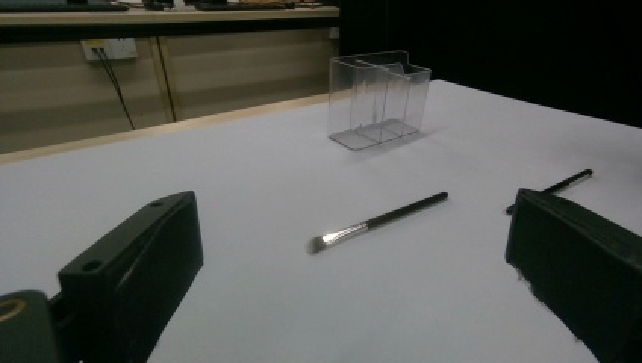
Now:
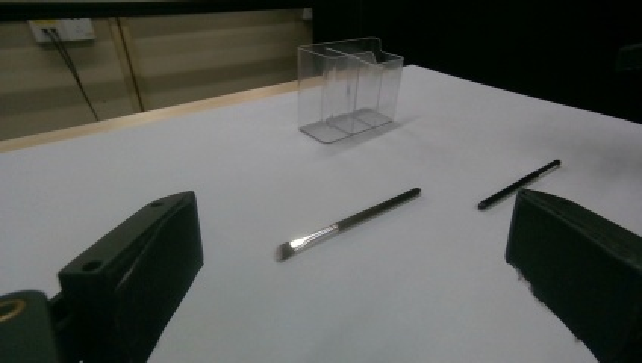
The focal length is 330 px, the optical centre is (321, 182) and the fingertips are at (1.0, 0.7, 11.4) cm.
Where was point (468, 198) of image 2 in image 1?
[495, 203]
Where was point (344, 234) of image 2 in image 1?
[372, 232]
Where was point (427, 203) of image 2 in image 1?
[455, 206]
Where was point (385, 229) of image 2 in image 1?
[412, 229]
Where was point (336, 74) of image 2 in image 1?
[366, 86]
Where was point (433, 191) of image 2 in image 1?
[460, 195]
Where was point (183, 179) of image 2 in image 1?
[207, 182]
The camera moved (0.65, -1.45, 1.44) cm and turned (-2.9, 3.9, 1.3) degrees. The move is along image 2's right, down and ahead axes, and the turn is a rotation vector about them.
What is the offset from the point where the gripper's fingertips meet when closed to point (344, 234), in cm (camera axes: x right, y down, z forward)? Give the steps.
Match in image 1: (372, 232)
Lens distortion: small
Corrected for the turn = (372, 232) rotated by (2.9, -3.9, -1.3) degrees = (350, 214)
Shift in y = 214 − 234 = -20 px
Pixels from centre = 214 − 182 = 32 px
Depth = (focal length × move down − pixels from centre × move ahead) / shift = (330 × (-1.45) − 32 × 1.44) / (-20) = (-478.5 − 46.08) / (-20) = -524.58 / (-20) = 26.2 cm
Right of the camera = (x − centre x) × depth / focal length = (344 − 321) × 26.2 / 330 = 1.8 cm
Down from the camera = (y − centre y) × depth / focal length = (234 − 182) × 26.2 / 330 = 4.1 cm
From the fingertips = (right, down, depth) − fingertips = (1.8, 4.1, 26.2) − (1.0, 0.7, 11.4) = (0.8, 3.4, 14.8) cm
Between the fingers? no
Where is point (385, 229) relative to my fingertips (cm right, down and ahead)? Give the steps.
Match in image 1: (412, 229)
Lens distortion: small
Corrected for the turn = (412, 229) rotated by (2.9, -3.9, -1.3) degrees = (389, 210)
Shift in y = 210 − 229 = -19 px
Pixels from centre = 210 − 182 = 28 px
Depth = (focal length × move down − pixels from centre × move ahead) / shift = (330 × (-1.45) − 28 × 1.44) / (-19) = (-478.5 − 40.32) / (-19) = -518.82 / (-19) = 27.3 cm
Right of the camera = (x − centre x) × depth / focal length = (385 − 321) × 27.3 / 330 = 5.3 cm
Down from the camera = (y − centre y) × depth / focal length = (229 − 182) × 27.3 / 330 = 3.9 cm
From the fingertips = (right, down, depth) − fingertips = (5.3, 3.9, 27.3) − (1.0, 0.7, 11.4) = (4.3, 3.2, 15.9) cm
Between the fingers? no
